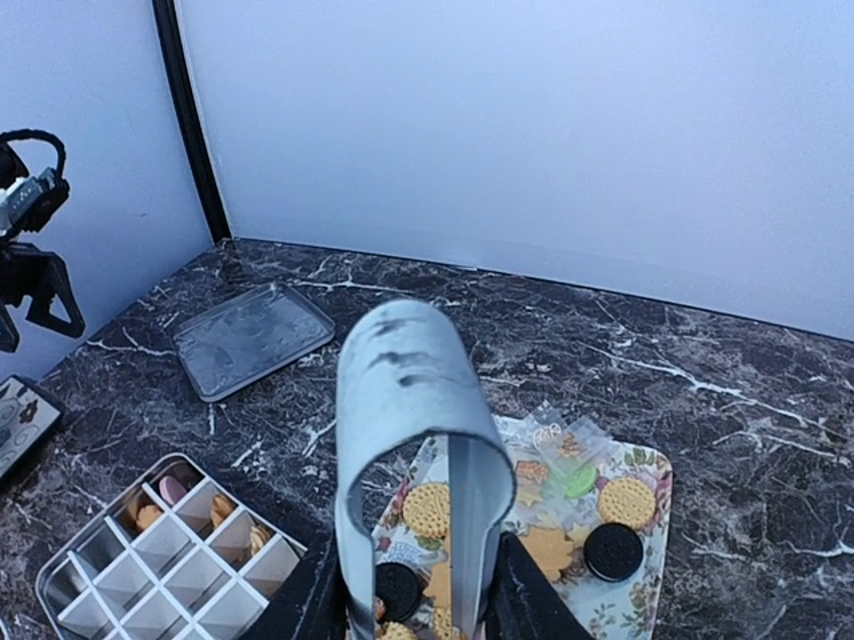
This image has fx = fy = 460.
Say the move that gets the fingers lined up with the flower-patterned tray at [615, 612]. Use cm. Return JSON. Positive means left and down.
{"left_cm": -13.8, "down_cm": 20.1}
Would moving the gripper 4 centimetres in its pointing direction leave it still before the flower-patterned tray? Return JSON.
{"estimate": true}
